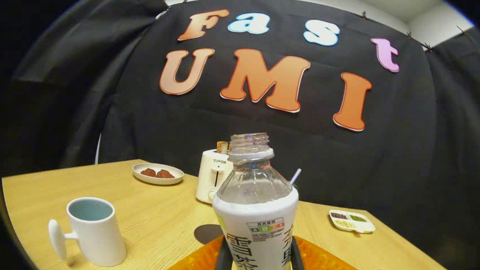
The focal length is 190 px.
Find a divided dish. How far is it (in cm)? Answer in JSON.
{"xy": [352, 221], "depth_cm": 48.5}
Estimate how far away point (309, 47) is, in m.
0.679
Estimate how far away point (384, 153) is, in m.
0.687
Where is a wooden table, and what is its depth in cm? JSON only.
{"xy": [149, 222], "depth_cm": 29.7}
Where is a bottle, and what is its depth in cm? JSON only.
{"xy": [257, 233], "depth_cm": 9.7}
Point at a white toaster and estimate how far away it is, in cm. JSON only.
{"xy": [213, 175], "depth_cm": 44.9}
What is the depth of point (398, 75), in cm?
67.4
